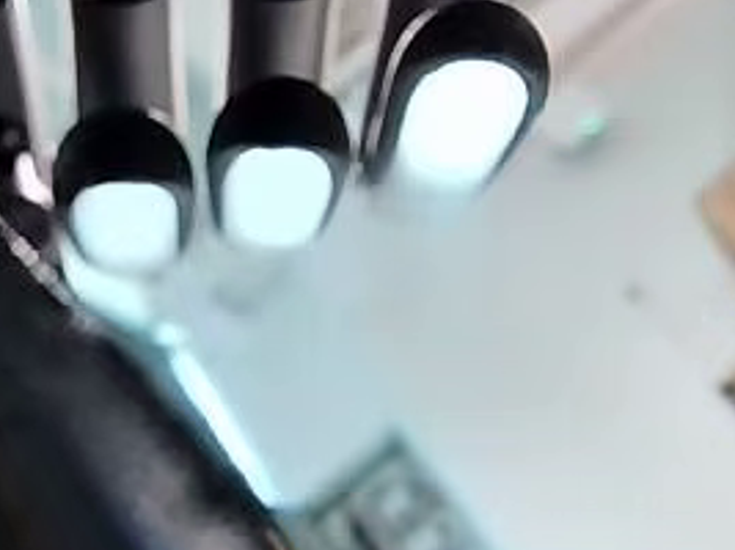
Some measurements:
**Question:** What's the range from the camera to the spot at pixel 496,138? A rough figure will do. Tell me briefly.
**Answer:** 122 mm, roughly.

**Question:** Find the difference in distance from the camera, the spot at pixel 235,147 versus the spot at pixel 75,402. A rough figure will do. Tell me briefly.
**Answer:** It's 64 mm farther away.

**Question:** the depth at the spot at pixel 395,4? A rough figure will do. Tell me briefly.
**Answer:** Estimated at 123 mm.

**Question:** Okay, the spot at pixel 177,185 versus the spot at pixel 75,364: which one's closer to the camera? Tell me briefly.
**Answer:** That's the spot at pixel 75,364.

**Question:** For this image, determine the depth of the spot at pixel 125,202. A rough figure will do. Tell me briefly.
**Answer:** It's roughly 112 mm from the lens.

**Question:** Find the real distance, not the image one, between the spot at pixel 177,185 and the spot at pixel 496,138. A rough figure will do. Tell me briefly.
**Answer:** That's roughly 44 mm.

